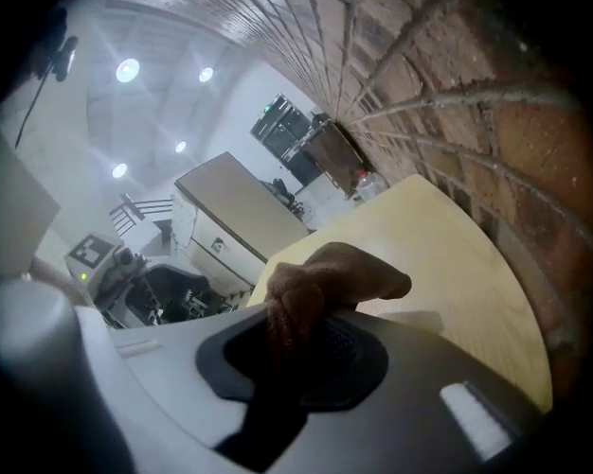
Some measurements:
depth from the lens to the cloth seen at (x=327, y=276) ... 10.0 centimetres
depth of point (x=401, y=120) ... 17.9 centimetres
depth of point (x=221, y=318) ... 7.2 centimetres
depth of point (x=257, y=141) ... 413.7 centimetres
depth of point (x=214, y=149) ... 435.6 centimetres
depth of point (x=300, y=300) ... 8.3 centimetres
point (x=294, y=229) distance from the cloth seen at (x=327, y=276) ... 208.4 centimetres
